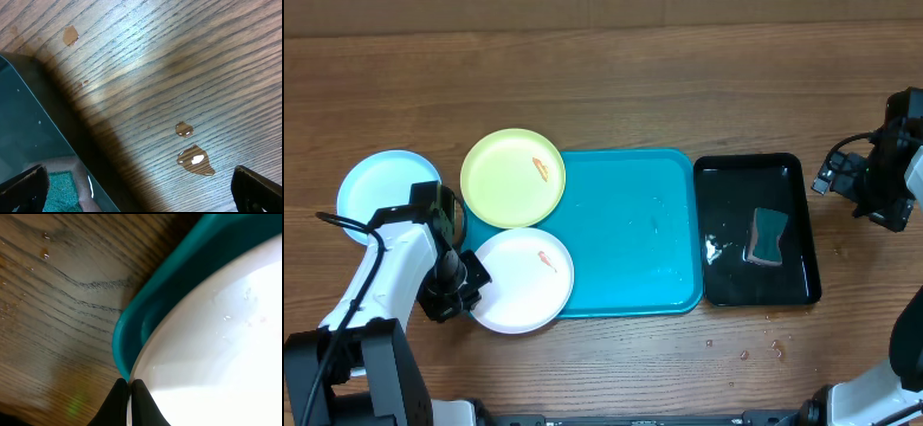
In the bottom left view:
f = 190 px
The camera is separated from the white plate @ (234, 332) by 10.5 cm.
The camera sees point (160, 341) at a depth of 10.0 cm.
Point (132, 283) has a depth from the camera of 9.9 cm.
